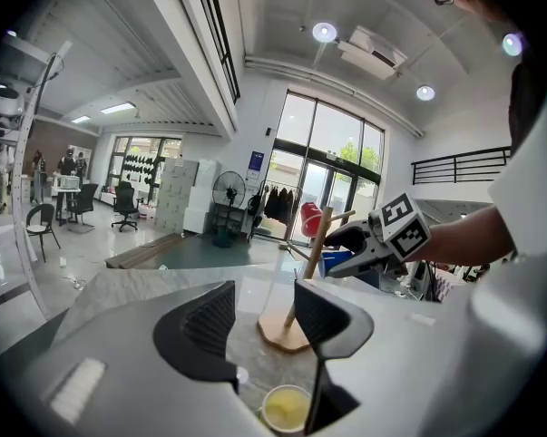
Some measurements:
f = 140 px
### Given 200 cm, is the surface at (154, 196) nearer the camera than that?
no

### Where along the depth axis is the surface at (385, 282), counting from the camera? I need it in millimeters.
About 2578 mm from the camera.

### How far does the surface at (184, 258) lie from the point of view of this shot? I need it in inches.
About 69.3 in.

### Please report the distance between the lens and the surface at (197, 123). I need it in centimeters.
279.6 cm or so.

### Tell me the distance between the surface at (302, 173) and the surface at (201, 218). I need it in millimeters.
That's roughly 2771 mm.

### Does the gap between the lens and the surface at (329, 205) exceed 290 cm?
yes

